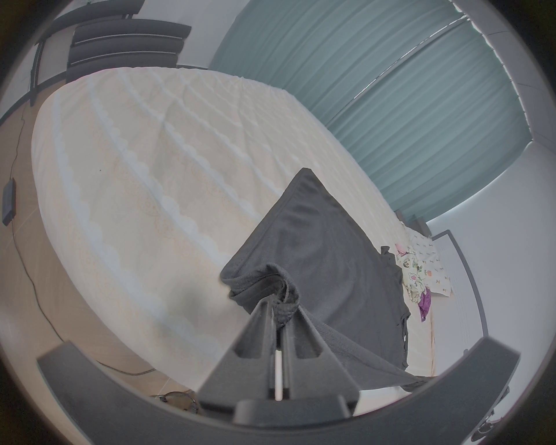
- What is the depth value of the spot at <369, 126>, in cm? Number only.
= 115.9
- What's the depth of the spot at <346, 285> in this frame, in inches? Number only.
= 9.7
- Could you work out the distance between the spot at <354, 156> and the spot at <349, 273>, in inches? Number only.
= 60.6
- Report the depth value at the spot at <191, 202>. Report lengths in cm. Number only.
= 15.5
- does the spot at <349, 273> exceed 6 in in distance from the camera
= Yes
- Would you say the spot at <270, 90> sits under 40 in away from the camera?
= Yes
